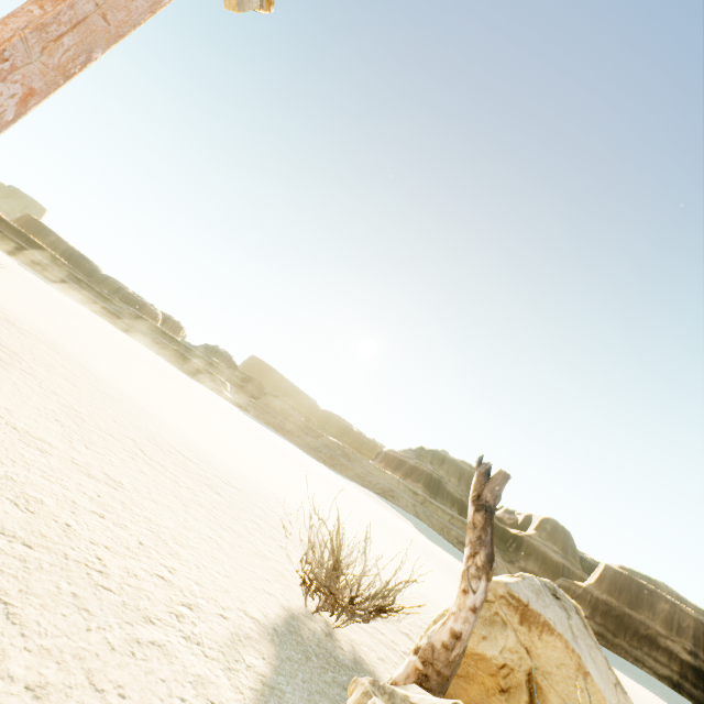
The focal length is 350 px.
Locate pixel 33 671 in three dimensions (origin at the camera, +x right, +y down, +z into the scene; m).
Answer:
(-1.40, 1.40, 1.55)

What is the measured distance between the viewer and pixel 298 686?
2568 mm

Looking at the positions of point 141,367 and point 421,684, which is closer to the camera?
point 421,684

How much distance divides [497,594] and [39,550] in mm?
4132

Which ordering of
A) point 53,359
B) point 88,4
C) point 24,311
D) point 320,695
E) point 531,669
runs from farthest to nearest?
point 24,311
point 53,359
point 531,669
point 320,695
point 88,4

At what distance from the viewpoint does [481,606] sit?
10.3ft

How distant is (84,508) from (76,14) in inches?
132

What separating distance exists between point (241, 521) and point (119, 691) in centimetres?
385

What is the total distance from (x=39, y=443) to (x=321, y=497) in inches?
553

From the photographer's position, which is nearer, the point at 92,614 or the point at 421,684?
the point at 92,614

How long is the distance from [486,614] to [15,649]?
12.9 feet

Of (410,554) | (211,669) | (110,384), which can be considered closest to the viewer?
(211,669)

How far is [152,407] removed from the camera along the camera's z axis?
10312 millimetres

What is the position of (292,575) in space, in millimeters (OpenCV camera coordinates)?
(-780, 2914, 4582)

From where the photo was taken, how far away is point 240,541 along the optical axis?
4.57 meters

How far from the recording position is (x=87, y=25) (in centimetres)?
139

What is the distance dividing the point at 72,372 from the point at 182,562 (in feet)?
22.6

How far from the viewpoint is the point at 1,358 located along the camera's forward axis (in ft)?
18.4

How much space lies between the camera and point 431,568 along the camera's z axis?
1747 centimetres

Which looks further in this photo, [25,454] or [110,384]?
[110,384]

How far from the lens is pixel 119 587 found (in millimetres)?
2373

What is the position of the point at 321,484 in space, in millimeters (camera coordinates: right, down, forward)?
(-2138, 9367, 24875)

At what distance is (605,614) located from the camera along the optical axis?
65000 millimetres
